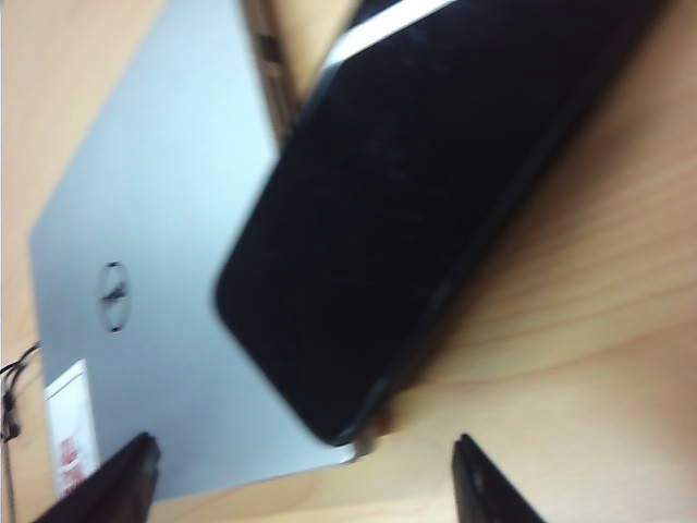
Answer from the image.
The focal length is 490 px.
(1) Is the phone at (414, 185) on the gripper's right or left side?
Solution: right
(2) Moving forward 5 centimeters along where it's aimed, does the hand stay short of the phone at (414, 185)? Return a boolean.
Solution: true
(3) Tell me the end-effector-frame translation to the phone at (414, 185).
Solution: right by 2.5 centimeters, up by 2.6 centimeters and forward by 7.1 centimeters
